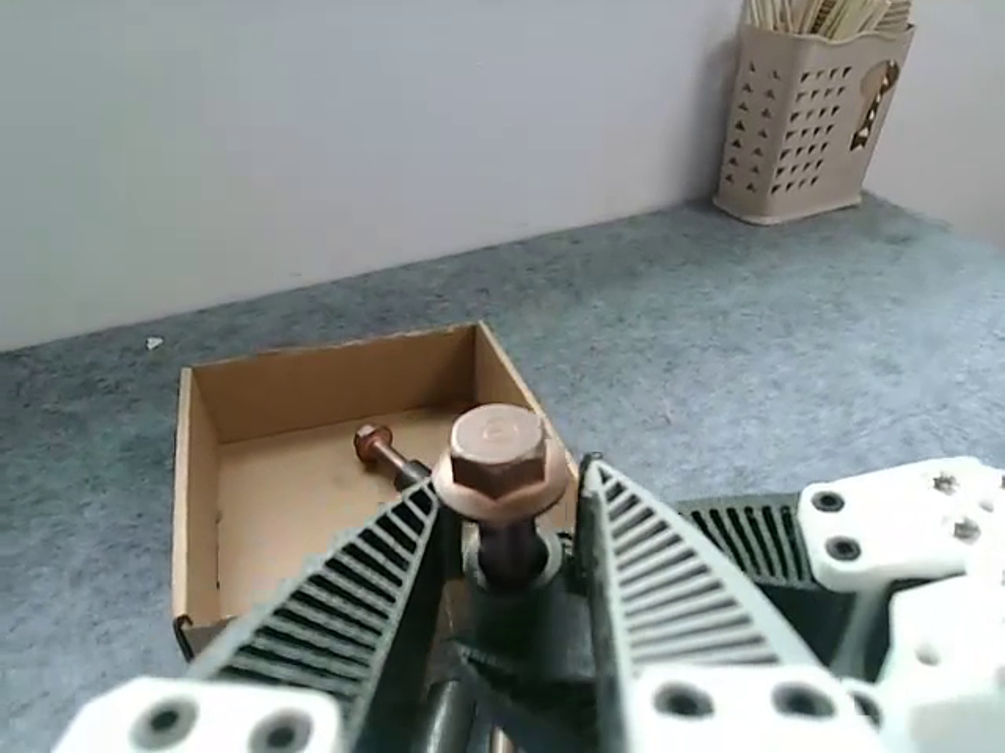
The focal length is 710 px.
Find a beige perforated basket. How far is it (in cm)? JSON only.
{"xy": [803, 118], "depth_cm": 59.3}
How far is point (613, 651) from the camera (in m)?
0.083
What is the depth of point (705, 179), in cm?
67.5
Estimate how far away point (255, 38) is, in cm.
41.9
